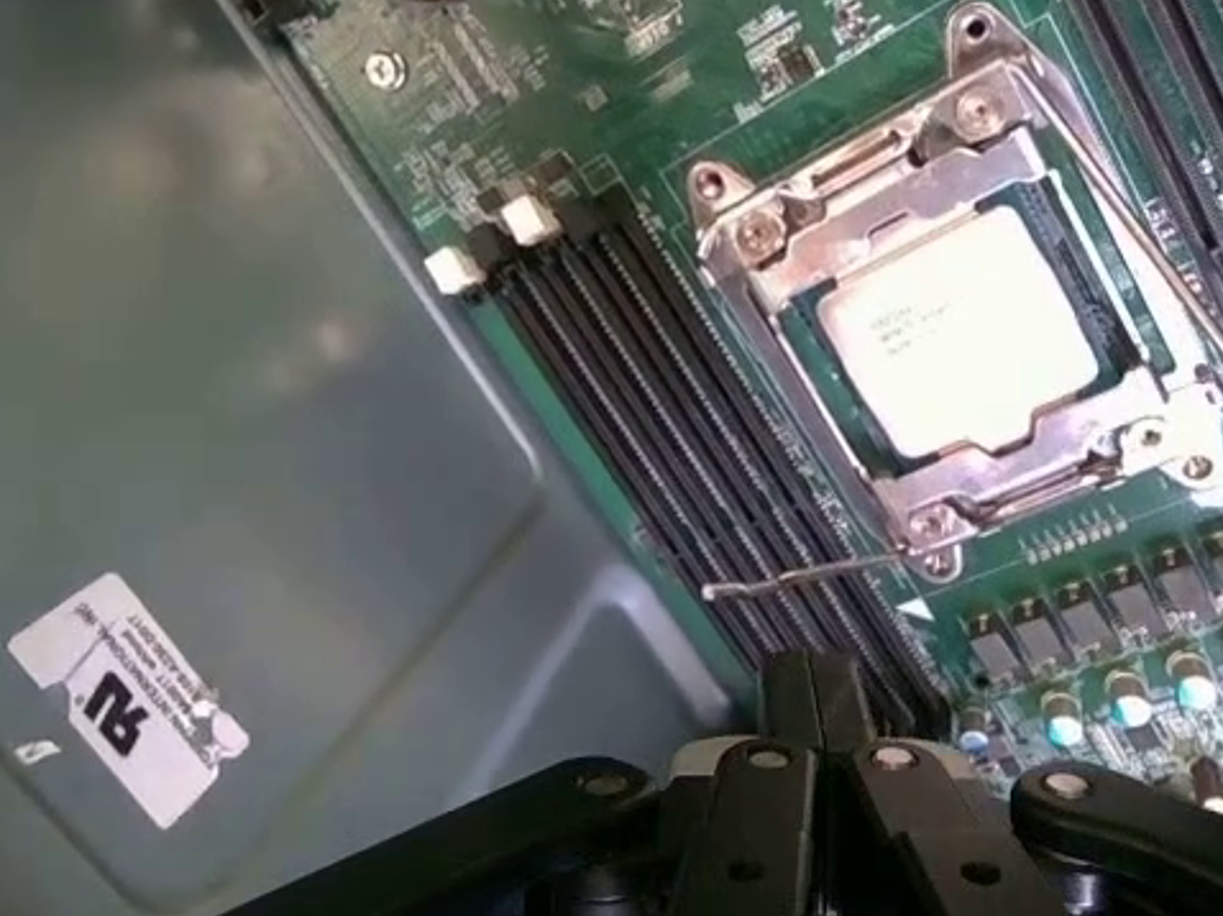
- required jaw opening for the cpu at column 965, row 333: 4.2 cm
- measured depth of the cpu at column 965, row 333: 18.8 cm
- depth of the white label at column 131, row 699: 12.7 cm
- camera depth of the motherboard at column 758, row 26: 18.4 cm
